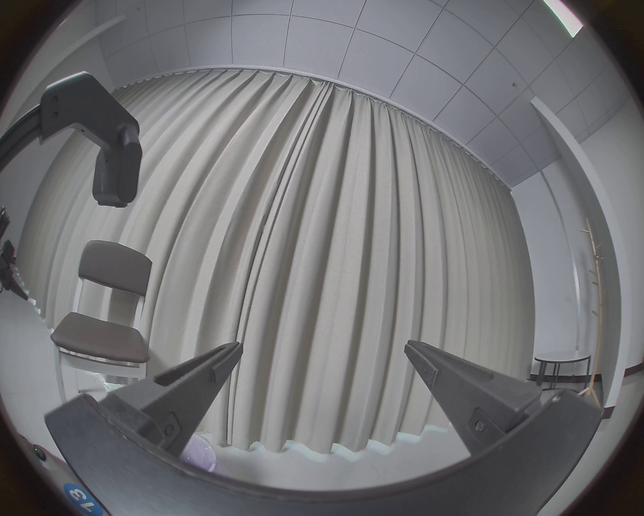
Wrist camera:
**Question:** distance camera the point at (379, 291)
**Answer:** About 81.4 centimeters from the camera.

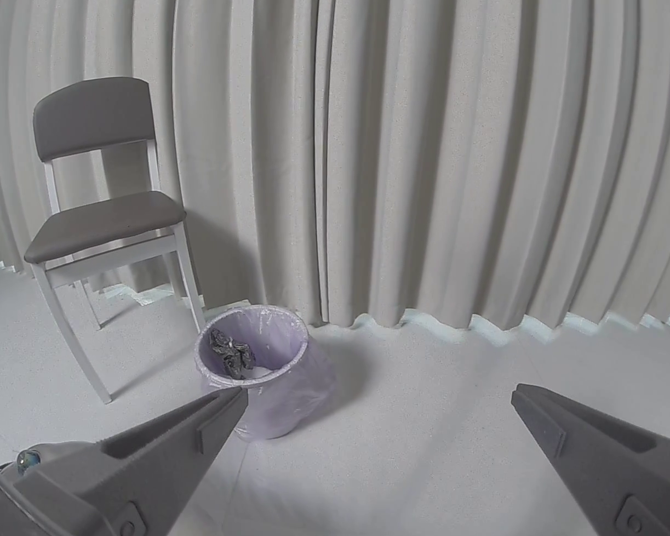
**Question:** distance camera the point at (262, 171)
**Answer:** About 75.1 centimeters from the camera.

